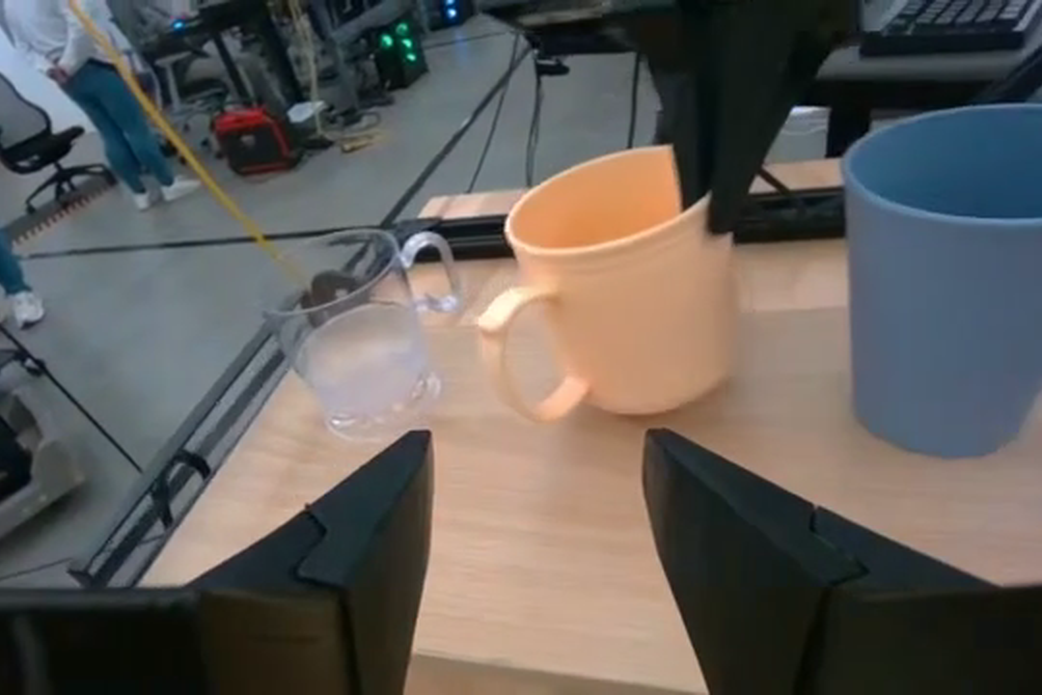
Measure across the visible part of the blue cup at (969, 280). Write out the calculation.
Physical size ≈ 12.3 cm
Edges: (969, 109), (969, 454)
Size in pixels = 454 - 109 = 345 px
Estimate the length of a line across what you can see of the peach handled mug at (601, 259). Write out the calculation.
Physical size ≈ 11.1 cm
Edges: (593, 160), (615, 412)
Size in pixels = √((615 - 593)² + (412 - 160)²) = 253 px
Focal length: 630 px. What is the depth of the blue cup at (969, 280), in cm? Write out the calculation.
Distance = focal length · physical size / size in pixels = 630 · 12.3 / 345 = 22.5 cm
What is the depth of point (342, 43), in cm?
409.9
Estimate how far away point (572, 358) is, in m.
0.24
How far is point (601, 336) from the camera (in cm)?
22.4
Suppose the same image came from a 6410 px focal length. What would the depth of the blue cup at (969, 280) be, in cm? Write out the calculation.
Distance = focal length · physical size / size in pixels = 6410 · 12.3 / 345 = 228.5 cm
